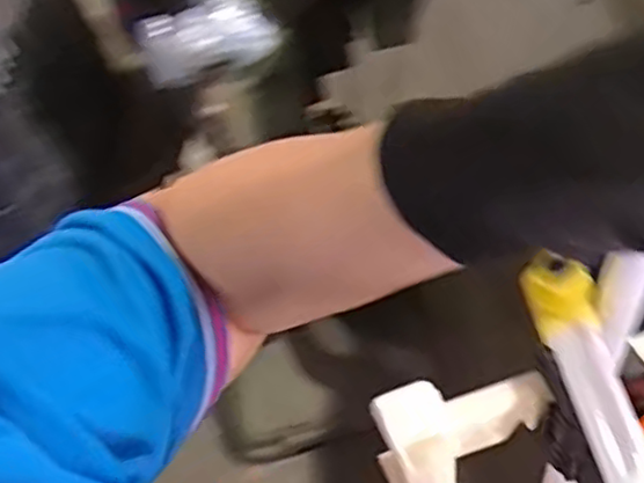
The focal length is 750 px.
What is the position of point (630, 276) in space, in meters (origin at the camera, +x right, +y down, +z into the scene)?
(0.112, 0.013, 0.262)

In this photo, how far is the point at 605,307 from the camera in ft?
0.882

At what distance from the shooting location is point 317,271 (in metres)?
0.286

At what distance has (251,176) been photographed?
0.307 metres

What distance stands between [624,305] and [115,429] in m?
0.187

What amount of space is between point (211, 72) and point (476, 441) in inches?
24.41

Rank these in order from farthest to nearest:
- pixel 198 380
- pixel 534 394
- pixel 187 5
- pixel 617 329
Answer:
pixel 187 5
pixel 534 394
pixel 198 380
pixel 617 329

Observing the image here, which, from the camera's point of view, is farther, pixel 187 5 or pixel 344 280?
pixel 187 5

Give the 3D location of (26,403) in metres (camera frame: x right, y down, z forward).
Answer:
(-0.089, 0.048, 0.240)

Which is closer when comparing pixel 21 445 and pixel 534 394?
pixel 21 445

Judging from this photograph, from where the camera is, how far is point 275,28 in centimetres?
90.8

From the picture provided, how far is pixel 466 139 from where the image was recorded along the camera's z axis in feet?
0.690

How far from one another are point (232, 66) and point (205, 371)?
0.621 meters

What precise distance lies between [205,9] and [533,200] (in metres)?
0.707

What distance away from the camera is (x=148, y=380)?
286 millimetres

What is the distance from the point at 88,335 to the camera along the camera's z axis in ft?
0.913

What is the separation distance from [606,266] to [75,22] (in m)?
0.915

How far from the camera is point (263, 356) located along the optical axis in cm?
165.4

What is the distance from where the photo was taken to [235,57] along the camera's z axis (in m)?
0.862

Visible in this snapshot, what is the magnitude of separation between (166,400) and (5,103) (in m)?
0.619

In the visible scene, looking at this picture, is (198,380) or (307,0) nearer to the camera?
(198,380)

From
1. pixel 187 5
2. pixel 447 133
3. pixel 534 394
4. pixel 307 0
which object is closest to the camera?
pixel 447 133

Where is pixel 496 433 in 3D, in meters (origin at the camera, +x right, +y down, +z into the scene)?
(0.082, 0.090, 0.351)
